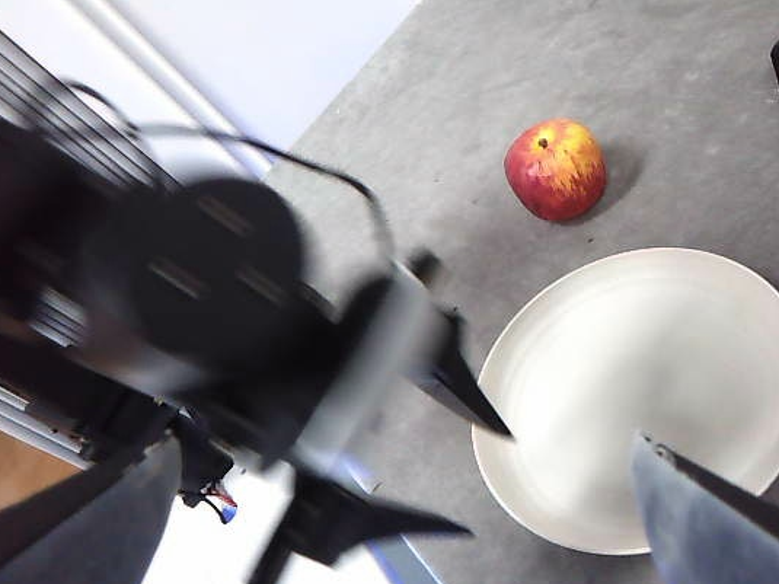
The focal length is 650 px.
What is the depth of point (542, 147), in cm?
49.0
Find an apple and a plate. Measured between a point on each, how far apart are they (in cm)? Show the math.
Apple: at (556, 171), depth: about 47.9 cm
Plate: at (669, 342), depth: about 41.3 cm
Difference in the image plane: about 13.6 cm
Depth difference = 47.9 - 41.3 = 6.6 cm
Total distance = sqrt(difference in the image plane^2 + depth difference^2) = sqrt(13.6^2 + 6.6^2) = 15.1 cm
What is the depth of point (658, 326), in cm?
42.3
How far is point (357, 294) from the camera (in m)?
0.229
